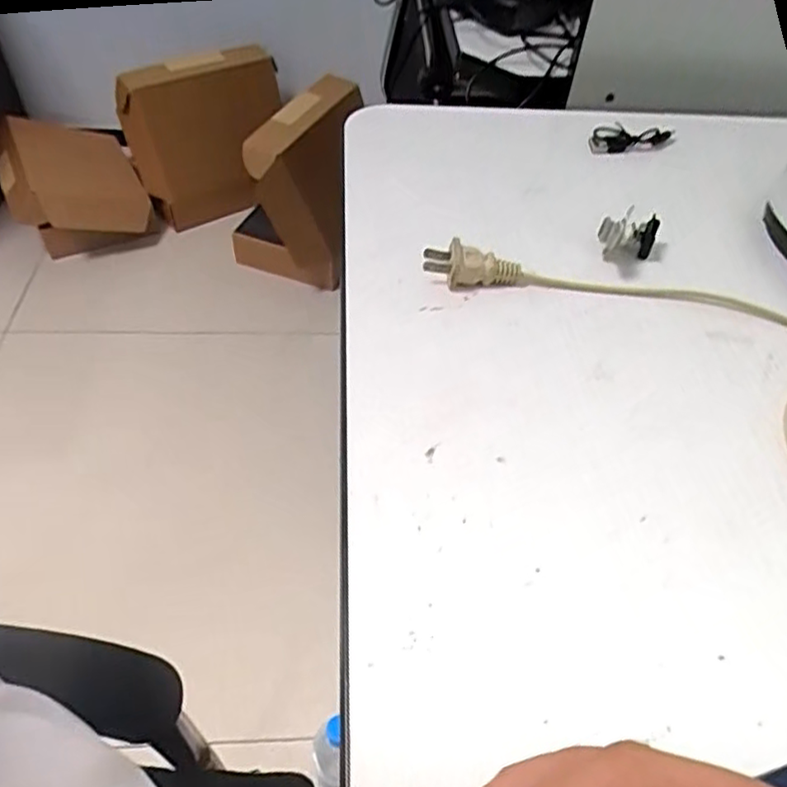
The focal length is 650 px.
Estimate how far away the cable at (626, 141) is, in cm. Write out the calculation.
Endpoints: (588, 142), (672, 130)
True span ≈ 6.5 cm
Span in the image = √((672 - 588)² + (142 - 130)²) = 85 px
Depth = focal length × true span / span in the image = 650 × 6.5 / 85 = 49.7 cm
